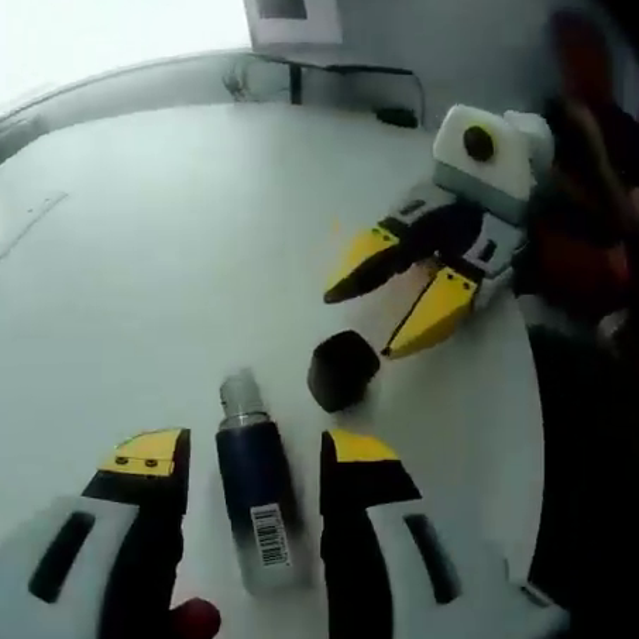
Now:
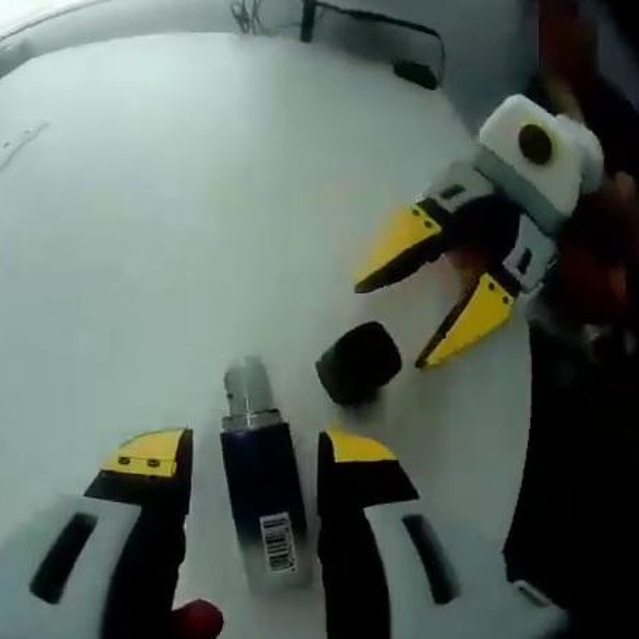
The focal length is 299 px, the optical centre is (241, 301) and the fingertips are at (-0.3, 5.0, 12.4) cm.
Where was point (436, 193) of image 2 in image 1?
[397, 211]
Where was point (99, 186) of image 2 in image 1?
[113, 246]
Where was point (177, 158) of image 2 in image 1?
[181, 217]
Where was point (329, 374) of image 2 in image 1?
[314, 379]
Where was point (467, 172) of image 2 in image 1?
[429, 189]
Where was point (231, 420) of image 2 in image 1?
[226, 423]
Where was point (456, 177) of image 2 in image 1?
[417, 194]
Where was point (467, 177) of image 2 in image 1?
[428, 193]
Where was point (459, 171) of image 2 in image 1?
[421, 190]
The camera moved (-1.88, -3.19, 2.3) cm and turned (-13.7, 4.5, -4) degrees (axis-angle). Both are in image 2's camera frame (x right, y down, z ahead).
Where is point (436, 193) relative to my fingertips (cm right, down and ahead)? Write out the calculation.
Match in image 1: (397, 211)
Lens distortion: too large to triangulate
Estimated depth ≈ 13.1 cm
Right of the camera ≈ 10.7 cm
Down from the camera ≈ -5.9 cm
Offset = (right, down, depth) − fingertips = (10.7, -5.9, 13.1) − (-0.3, 5.0, 12.4) = (11.0, -10.9, 0.7) cm
If I closed now, would that point be between the fingertips? no
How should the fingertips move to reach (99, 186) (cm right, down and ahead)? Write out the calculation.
Match in image 1: (113, 246)
Lens distortion: too large to triangulate
Estimated depth ≈ 22.0 cm
Right of the camera ≈ -12.1 cm
Down from the camera ≈ -9.7 cm
Offset = (right, down, depth) − fingertips = (-12.1, -9.7, 22.0) − (-0.3, 5.0, 12.4) = (-11.8, -14.7, 9.6) cm
If I closed now, would that point be between the fingertips? no
